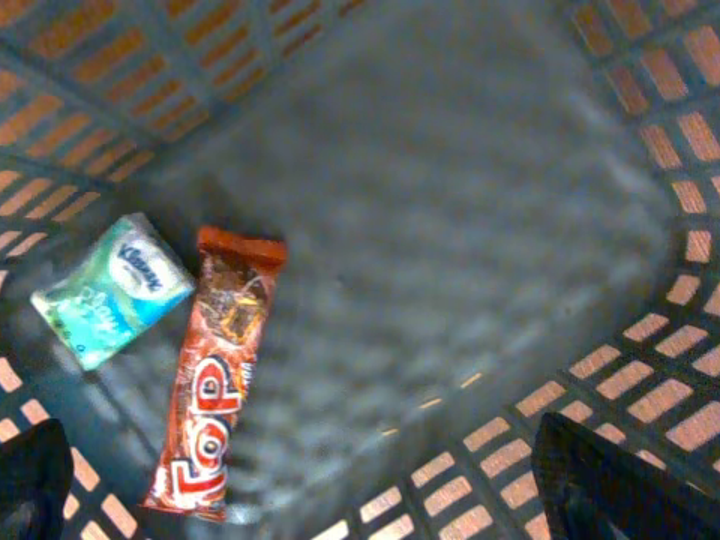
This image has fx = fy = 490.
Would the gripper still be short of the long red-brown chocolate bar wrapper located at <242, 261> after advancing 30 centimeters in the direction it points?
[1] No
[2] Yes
[1] No
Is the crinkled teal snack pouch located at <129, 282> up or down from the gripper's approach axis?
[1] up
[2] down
[2] down
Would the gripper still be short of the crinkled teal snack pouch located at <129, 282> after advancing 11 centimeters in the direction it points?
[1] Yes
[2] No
[1] Yes
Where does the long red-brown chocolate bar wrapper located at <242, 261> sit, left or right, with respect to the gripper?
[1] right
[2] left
[2] left
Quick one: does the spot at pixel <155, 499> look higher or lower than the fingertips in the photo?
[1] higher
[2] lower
[2] lower
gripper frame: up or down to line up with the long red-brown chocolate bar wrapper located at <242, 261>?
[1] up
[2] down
[2] down
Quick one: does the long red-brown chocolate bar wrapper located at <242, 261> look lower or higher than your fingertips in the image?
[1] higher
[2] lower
[1] higher
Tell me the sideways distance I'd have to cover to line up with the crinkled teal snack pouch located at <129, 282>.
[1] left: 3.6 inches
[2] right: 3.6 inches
[1] left: 3.6 inches
